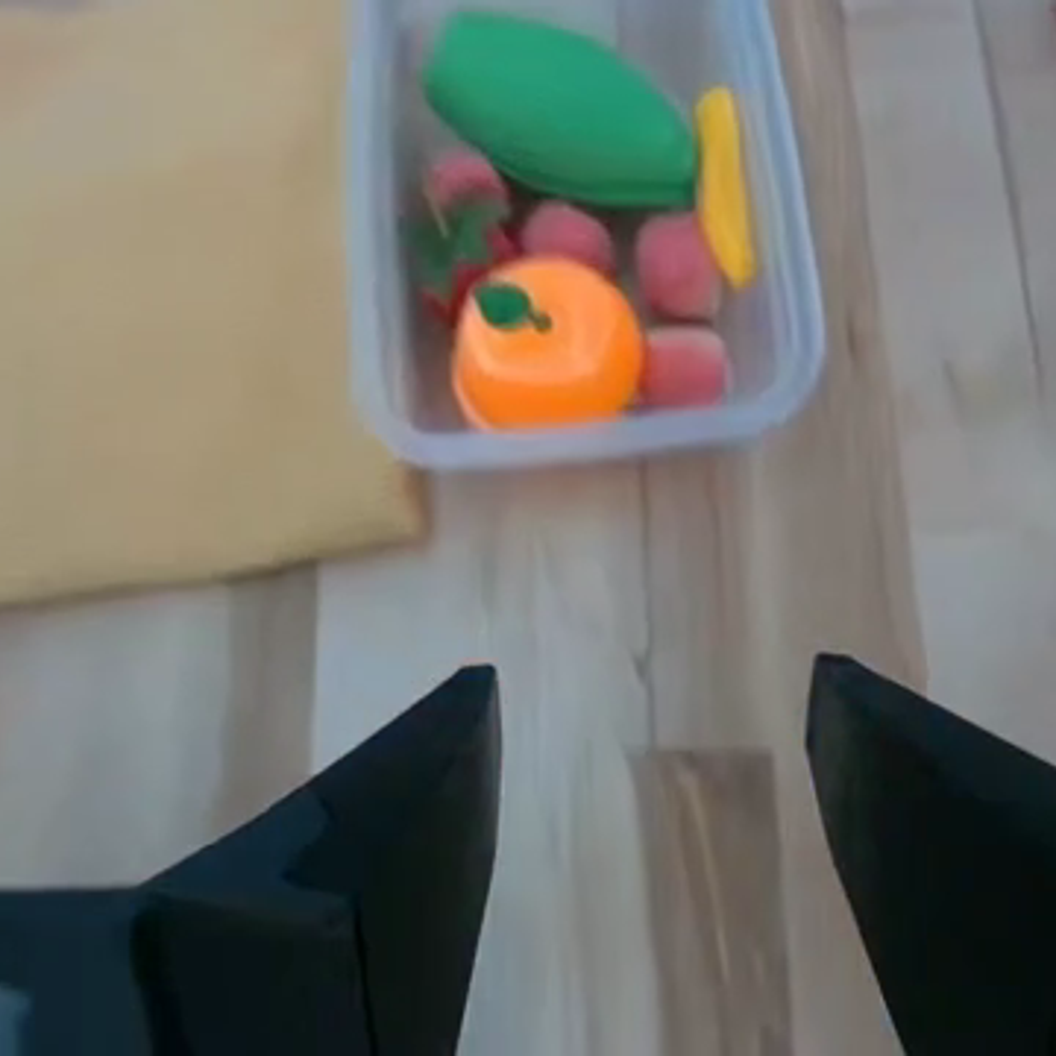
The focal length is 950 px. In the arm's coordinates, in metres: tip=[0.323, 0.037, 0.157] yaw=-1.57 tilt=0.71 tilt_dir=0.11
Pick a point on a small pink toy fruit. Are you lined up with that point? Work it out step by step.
Small pink toy fruit: pixel (679, 277)
Where the gripper would land if it went straight down: (656, 813)
Offset right in the image: about 0.012 m
Offset up in the image: about 0.150 m
Image right, in the arm's axes = (cos(yaw), sin(yaw)) = (cos(-1.57), sin(-1.57)) = (0.001, -1.000)
Image up, in the arm's axes = (-sin(yaw), cos(yaw)) = (1.000, 0.001)
Move = offset right * image right + offset up * image up = 0.012 * (0.001, -1.000) + 0.150 * (1.000, 0.001) = (0.150, -0.012) m
Goal = tip + move = (0.323, 0.037) + (0.150, -0.012) = (0.473, 0.025) m
Distance to move = sqrt(0.150^2 + (-0.012)^2) = 0.150 m
Lined up (within 0.02 m)? 0.150 >= 0.02, so no
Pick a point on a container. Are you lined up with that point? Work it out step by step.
Container: pixel (699, 42)
Where the gripper would land if it went straight down: (656, 813)
Offset right in the image: about 0.025 m
Offset up in the image: about 0.259 m
Image right, in the arm's axes = (cos(yaw), sin(yaw)) = (cos(-1.57), sin(-1.57)) = (0.001, -1.000)
Image up, in the arm's axes = (-sin(yaw), cos(yaw)) = (1.000, 0.001)
Move = offset right * image right + offset up * image up = 0.025 * (0.001, -1.000) + 0.259 * (1.000, 0.001) = (0.259, -0.025) m
Goal = tip + move = (0.323, 0.037) + (0.259, -0.025) = (0.582, 0.012) m
Distance to move = sqrt(0.259^2 + (-0.025)^2) = 0.260 m
Lined up (within 0.02 m)? 0.260 >= 0.02, so no
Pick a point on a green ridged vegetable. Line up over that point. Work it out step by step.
Green ridged vegetable: pixel (547, 104)
Where the gripper would land if it went straight down: (656, 813)
Offset right in the image: about -0.025 m
Offset up in the image: about 0.197 m
Image right, in the arm's axes = (cos(yaw), sin(yaw)) = (cos(-1.57), sin(-1.57)) = (0.001, -1.000)
Image up, in the arm's axes = (-sin(yaw), cos(yaw)) = (1.000, 0.001)
Move = offset right * image right + offset up * image up = -0.025 * (0.001, -1.000) + 0.197 * (1.000, 0.001) = (0.197, 0.025) m
Goal = tip + move = (0.323, 0.037) + (0.197, 0.025) = (0.520, 0.062) m
Distance to move = sqrt(0.197^2 + 0.025^2) = 0.199 m
Lined up before the move (within 0.02 m)? 0.199 >= 0.02, so no
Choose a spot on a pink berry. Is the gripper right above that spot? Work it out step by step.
Pink berry: pixel (684, 350)
Where the gripper would land if it went straight down: (656, 813)
Offset right in the image: about 0.013 m
Offset up in the image: about 0.126 m
Image right, in the arm's axes = (cos(yaw), sin(yaw)) = (cos(-1.57), sin(-1.57)) = (0.001, -1.000)
Image up, in the arm's axes = (-sin(yaw), cos(yaw)) = (1.000, 0.001)
Move = offset right * image right + offset up * image up = 0.013 * (0.001, -1.000) + 0.126 * (1.000, 0.001) = (0.126, -0.013) m
Goal = tip + move = (0.323, 0.037) + (0.126, -0.013) = (0.449, 0.024) m
Distance to move = sqrt(0.126^2 + (-0.013)^2) = 0.127 m
Lined up (within 0.02 m)? 0.127 >= 0.02, so no
